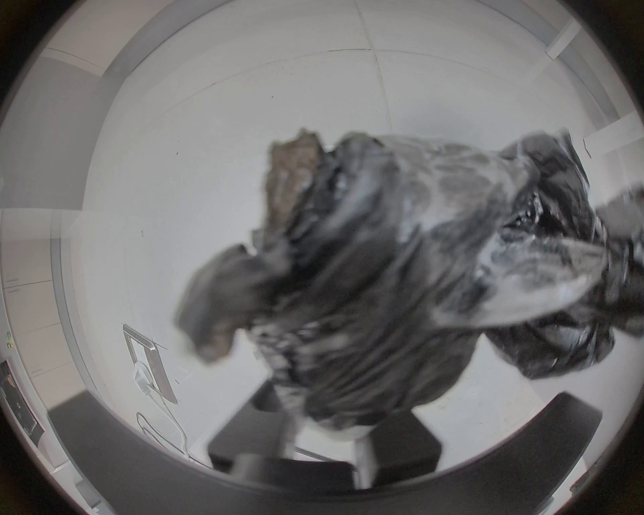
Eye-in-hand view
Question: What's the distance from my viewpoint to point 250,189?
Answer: Roughly 15.5 centimetres

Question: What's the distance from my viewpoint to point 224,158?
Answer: Roughly 15.4 centimetres

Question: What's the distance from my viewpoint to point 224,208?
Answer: Roughly 16.2 centimetres

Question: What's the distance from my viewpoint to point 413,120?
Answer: Roughly 11.1 centimetres

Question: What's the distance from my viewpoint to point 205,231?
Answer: Roughly 16.3 centimetres

